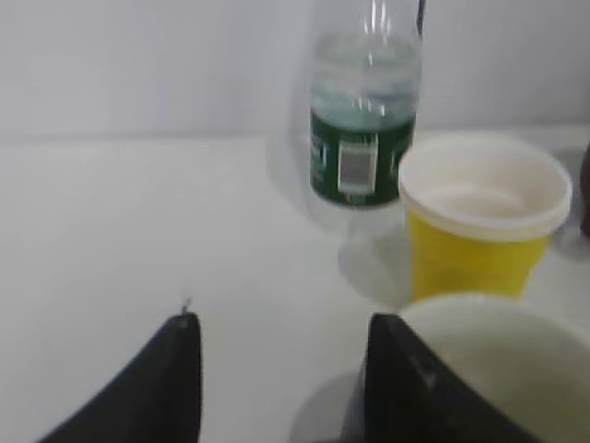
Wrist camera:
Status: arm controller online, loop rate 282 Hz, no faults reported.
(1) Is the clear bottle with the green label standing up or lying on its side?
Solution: The bottle is standing upright.
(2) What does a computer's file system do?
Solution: It organises how files are stored, named and found on a storage device.
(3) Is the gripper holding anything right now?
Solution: No, there is nothing between the gripper's fingers.
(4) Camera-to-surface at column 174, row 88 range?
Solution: ~0.452 m
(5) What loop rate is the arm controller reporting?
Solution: 282 Hz
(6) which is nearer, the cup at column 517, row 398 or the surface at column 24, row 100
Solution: the cup at column 517, row 398
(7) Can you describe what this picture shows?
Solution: A blurry close view of a white surface with a green-labelled clear bottle, a yellow container with a white rim and another pale round-rimmed item, with dark gripper fingers at the bottom edge.
